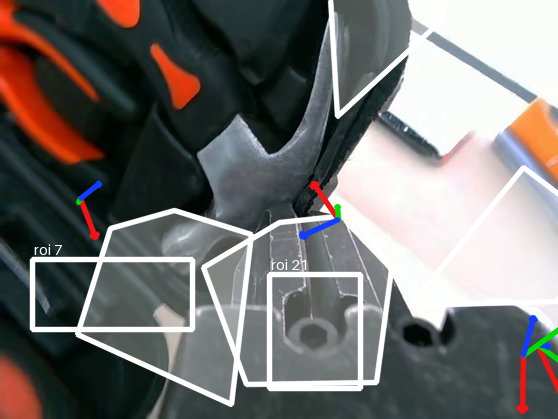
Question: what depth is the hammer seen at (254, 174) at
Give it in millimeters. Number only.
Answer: 108

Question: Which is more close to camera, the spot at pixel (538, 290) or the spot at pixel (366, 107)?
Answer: spot at pixel (366, 107)

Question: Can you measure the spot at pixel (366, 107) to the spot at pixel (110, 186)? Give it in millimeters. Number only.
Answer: 125

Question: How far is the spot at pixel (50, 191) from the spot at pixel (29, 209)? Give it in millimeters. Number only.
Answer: 12

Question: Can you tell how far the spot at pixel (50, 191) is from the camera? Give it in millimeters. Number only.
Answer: 162

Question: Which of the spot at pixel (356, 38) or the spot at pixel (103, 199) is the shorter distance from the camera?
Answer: spot at pixel (356, 38)

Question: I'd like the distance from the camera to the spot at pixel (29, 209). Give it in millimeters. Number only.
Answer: 155

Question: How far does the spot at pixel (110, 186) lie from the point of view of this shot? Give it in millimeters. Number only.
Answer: 162

